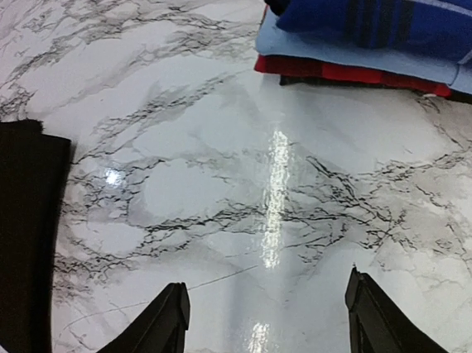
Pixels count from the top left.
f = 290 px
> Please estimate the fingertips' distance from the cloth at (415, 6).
0.137m
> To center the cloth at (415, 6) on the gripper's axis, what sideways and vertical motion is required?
right by 0.069m, then up by 0.102m
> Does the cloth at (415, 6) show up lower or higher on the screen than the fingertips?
higher
